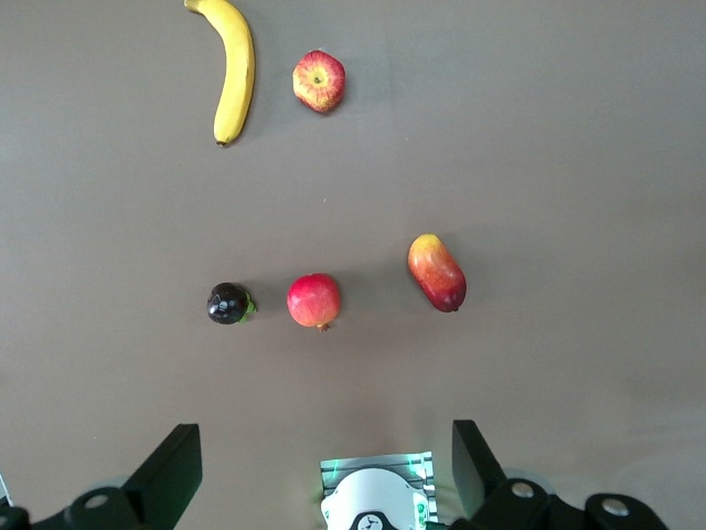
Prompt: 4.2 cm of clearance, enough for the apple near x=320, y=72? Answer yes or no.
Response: no

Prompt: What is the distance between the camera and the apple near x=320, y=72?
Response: 54.6 cm

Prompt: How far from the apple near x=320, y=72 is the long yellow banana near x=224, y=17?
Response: 14.9 cm

